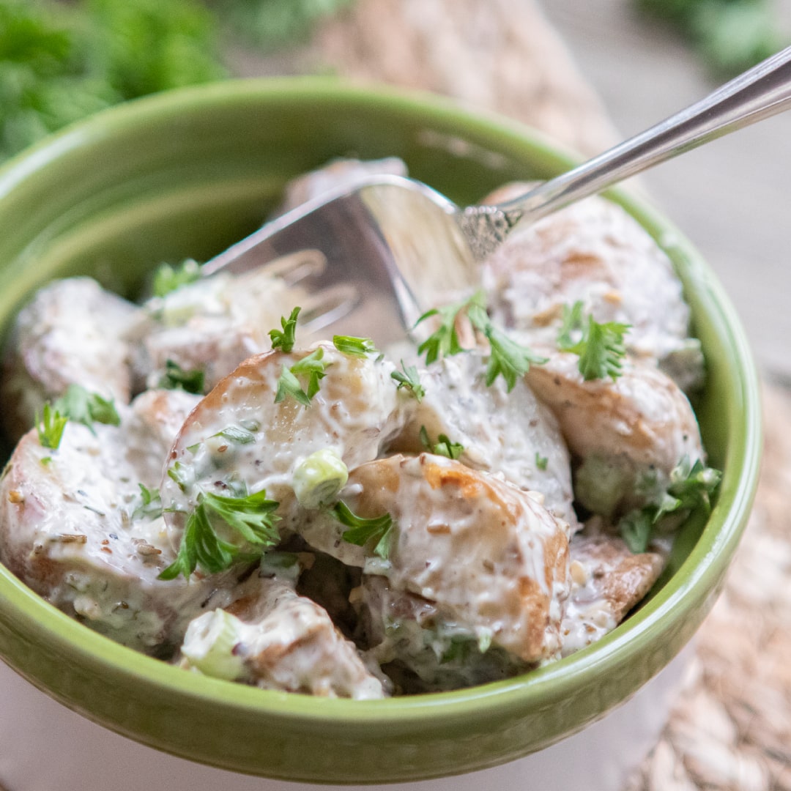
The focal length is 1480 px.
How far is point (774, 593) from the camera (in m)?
0.305
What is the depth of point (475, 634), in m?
0.221
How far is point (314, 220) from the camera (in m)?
0.293
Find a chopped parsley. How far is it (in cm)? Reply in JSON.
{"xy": [499, 342], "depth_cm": 25.4}
